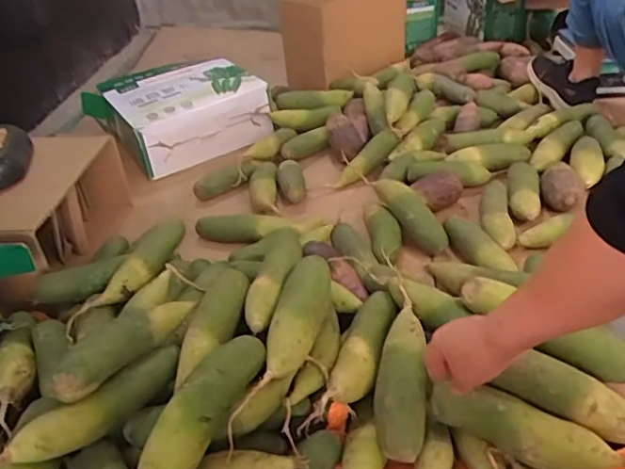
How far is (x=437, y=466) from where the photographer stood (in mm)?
623

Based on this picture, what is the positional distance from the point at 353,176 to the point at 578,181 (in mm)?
456

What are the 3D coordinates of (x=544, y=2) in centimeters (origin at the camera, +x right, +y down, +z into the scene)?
(79.6, -79.6, 189.6)

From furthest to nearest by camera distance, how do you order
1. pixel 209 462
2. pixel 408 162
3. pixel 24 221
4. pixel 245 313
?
pixel 408 162 → pixel 24 221 → pixel 245 313 → pixel 209 462

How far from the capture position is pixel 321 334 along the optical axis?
0.72 m

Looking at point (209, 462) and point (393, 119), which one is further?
point (393, 119)

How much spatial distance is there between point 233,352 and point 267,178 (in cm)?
63.8

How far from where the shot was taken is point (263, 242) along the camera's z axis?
3.296 ft

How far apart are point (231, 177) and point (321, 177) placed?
22.0cm

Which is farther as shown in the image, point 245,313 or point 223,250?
point 223,250

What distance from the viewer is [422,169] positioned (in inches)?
47.25

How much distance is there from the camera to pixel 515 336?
1.537 ft

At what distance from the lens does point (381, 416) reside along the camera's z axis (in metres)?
0.64

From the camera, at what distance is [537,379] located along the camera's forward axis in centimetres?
62.5

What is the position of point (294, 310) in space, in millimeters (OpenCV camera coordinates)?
(-23, 95, 696)

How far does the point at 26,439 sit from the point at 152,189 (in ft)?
2.72

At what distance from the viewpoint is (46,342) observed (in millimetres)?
742

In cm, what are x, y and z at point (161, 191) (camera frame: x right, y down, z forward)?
(-35.6, -10.1, 130.1)

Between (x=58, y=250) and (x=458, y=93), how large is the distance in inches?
41.40

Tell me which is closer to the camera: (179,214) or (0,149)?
(0,149)

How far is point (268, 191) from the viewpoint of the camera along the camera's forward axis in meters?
1.18

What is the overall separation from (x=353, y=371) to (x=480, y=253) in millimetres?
388

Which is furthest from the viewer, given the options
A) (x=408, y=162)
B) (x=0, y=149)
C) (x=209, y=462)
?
(x=408, y=162)
